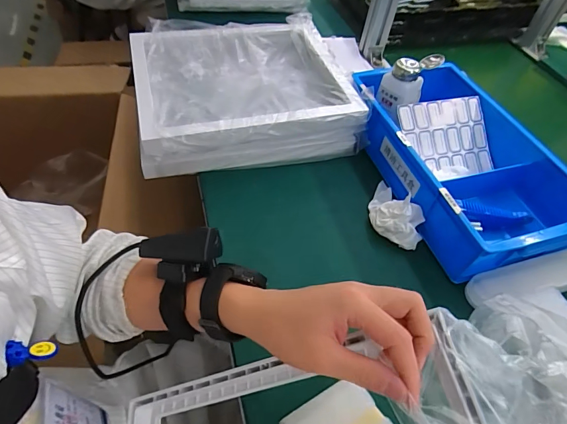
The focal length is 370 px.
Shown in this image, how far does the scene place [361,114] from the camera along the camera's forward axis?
0.52m

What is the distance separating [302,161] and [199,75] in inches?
8.68

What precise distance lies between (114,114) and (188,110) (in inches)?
16.21

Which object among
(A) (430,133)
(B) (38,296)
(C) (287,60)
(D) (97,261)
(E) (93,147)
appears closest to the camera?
(B) (38,296)

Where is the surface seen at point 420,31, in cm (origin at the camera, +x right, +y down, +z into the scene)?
(30.1, -39.9, 78.9)

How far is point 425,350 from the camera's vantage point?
0.27 m

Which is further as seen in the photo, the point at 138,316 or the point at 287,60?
the point at 287,60

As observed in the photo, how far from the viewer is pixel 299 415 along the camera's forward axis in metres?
0.33

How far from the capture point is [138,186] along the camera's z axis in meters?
0.91

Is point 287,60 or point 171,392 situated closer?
point 171,392

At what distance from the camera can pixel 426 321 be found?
0.28 metres

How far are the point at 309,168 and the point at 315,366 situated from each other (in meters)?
0.33

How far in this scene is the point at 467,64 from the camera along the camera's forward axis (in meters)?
0.87

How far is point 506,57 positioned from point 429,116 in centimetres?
50.3

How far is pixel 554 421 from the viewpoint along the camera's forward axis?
238 millimetres

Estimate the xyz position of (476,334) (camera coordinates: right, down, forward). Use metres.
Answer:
(0.143, 0.090, 0.278)

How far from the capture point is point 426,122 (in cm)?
55.2

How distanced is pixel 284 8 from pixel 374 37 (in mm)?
256

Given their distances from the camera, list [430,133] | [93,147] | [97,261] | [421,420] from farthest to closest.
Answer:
[93,147], [430,133], [97,261], [421,420]

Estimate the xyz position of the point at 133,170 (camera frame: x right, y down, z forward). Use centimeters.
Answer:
(-36.7, -10.4, 90.0)

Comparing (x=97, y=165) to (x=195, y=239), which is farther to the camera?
(x=97, y=165)

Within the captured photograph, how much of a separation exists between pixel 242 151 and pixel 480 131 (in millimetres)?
370

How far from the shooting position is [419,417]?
0.25 metres
